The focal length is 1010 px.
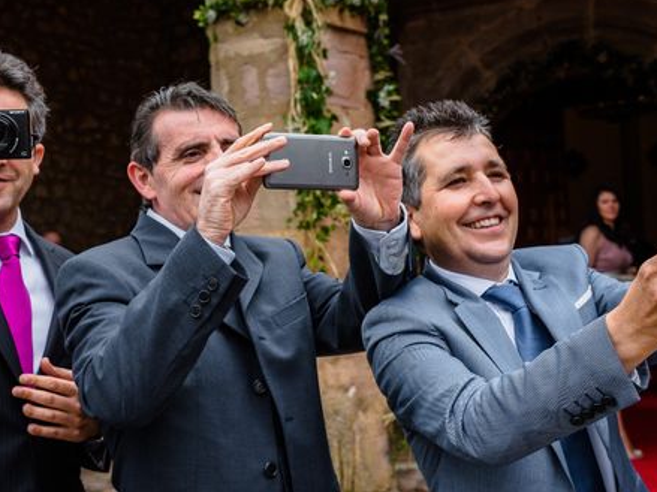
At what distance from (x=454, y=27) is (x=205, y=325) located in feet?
24.8

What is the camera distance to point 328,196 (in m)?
5.02

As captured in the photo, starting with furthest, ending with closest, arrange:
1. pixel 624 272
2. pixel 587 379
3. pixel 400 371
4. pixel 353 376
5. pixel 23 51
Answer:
pixel 23 51
pixel 624 272
pixel 353 376
pixel 400 371
pixel 587 379

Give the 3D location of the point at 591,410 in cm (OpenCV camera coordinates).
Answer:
(35, 22, 136)

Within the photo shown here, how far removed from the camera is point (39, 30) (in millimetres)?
9324

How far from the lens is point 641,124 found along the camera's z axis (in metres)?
14.2

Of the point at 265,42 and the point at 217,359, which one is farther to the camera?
the point at 265,42

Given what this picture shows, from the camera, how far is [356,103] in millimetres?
5272

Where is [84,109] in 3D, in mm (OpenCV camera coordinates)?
(-2349, -1312, 9724)

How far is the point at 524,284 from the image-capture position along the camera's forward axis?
5.91 ft

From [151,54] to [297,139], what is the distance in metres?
9.02

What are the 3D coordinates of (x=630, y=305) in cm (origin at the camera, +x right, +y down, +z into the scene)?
(38, 8, 130)

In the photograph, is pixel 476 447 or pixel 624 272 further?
pixel 624 272

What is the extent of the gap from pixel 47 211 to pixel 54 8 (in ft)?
6.28

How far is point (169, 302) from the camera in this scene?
5.32 feet

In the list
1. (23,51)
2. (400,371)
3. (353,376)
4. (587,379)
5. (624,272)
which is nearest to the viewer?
(587,379)

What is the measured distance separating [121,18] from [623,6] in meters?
4.81

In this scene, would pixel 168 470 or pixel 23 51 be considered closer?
pixel 168 470

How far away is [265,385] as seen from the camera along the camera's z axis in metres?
1.85

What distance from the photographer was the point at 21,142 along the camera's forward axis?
1822mm

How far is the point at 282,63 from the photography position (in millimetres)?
5112

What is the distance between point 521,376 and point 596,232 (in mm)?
6541

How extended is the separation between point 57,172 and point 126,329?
26.5ft
